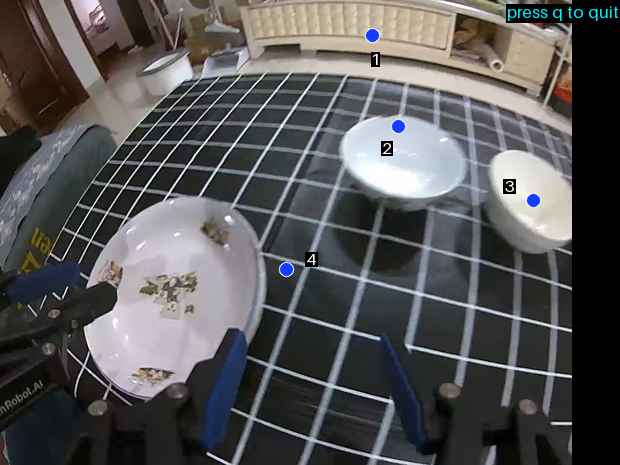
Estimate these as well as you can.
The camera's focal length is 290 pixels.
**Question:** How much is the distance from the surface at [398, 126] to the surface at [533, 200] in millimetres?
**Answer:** 174 mm

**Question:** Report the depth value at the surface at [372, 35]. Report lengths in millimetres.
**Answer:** 1212 mm

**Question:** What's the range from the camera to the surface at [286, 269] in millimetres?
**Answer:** 256 mm

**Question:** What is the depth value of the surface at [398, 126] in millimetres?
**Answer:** 266 mm

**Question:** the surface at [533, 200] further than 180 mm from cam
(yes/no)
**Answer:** yes

